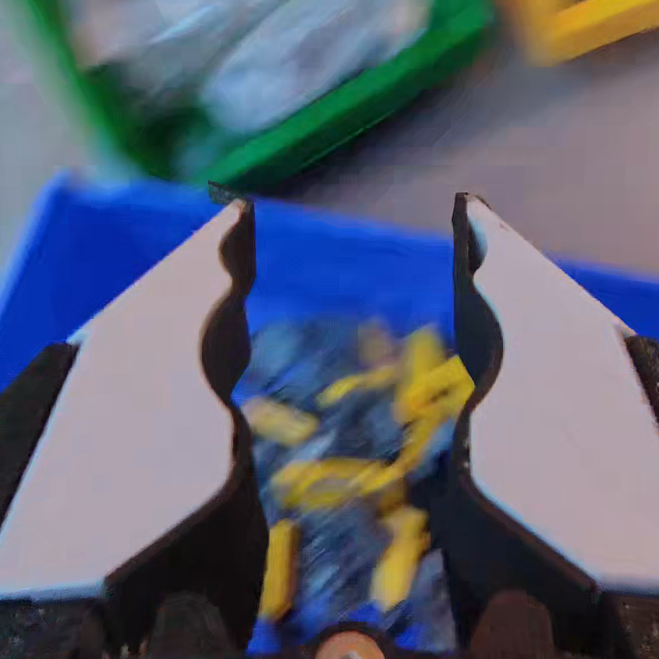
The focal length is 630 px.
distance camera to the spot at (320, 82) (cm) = 31.3
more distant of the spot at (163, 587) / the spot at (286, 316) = spot at (286, 316)
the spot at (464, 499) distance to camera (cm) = 7.4
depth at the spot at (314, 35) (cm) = 27.8
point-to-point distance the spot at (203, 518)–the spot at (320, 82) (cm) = 28.4
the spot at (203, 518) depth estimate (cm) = 7.1
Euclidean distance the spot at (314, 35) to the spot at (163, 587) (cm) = 26.6
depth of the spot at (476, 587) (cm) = 8.0
